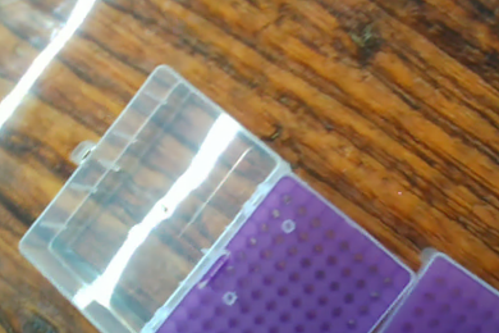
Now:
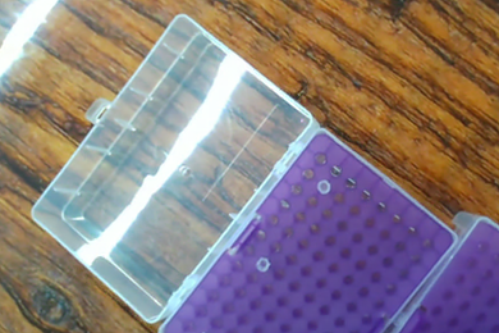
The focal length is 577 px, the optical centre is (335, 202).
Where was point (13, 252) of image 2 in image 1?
[5, 284]
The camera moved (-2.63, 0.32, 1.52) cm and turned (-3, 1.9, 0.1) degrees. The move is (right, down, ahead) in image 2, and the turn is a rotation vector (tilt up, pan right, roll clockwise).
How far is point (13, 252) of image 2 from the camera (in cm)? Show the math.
Match in image 1: (5, 284)
Lens distortion: small
Without the rotation = (5, 284) rotated by (3, -1.9, -0.1) degrees = (-19, 255)
Parallax in x = -19 - 13 = -32 px
Pixels from centre = -19 - 335 = -354 px
Depth = (focal length · move right - pixels from centre · move ahead) / parallax = (577 · (-2.63) - (-354) · 1.52) / (-32) = (-1517.51 - (-538.08)) / (-32) = -979.43 / (-32) = 30.6 cm
